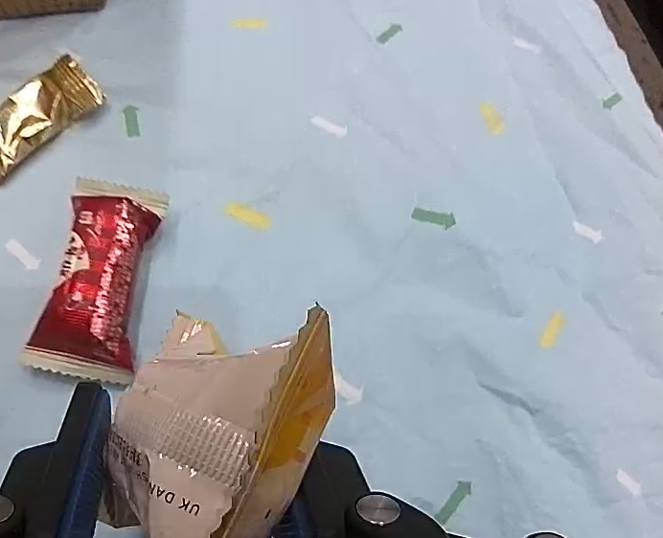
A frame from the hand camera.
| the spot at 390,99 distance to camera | 9.0 inches |
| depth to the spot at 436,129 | 8.8 inches |
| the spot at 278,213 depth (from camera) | 7.7 inches |
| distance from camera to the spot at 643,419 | 7.4 inches |
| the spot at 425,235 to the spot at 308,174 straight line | 1.8 inches |
